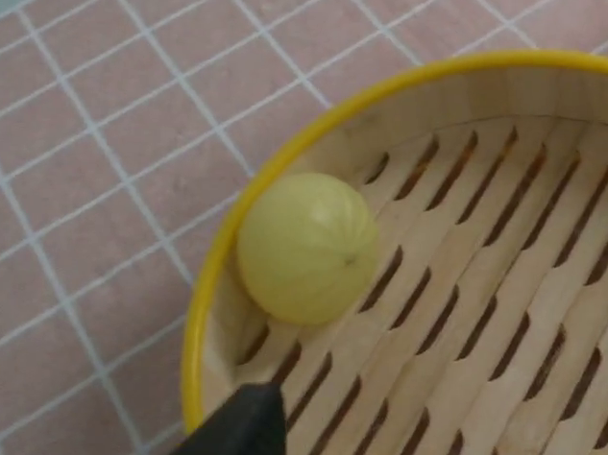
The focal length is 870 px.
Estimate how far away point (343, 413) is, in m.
0.31
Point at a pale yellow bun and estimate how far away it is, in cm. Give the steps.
Pixel: (307, 248)
Edge pixels: (255, 302), (361, 196)
Apparent span = √((361 - 255)² + (302 - 196)²) = 150 px
Actual span ≈ 5.4 cm
Distance = focal length × actual span / apparent span = 870 × 5.4 / 150 = 31.3 cm
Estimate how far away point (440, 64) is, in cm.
34.0
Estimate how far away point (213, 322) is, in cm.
29.6
